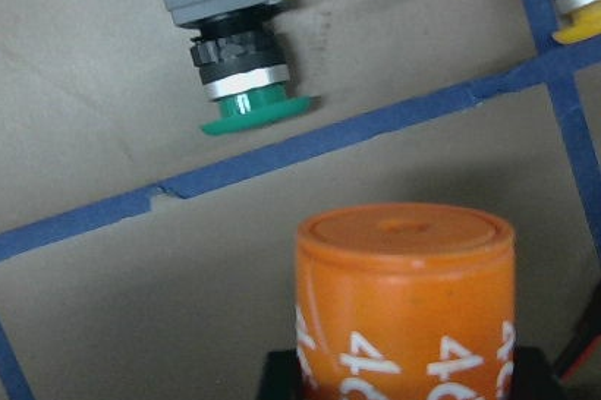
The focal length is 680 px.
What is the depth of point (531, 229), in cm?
25.9
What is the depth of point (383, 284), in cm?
12.5
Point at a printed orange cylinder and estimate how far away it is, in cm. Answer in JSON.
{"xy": [405, 286], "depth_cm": 12.5}
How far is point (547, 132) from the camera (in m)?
0.253
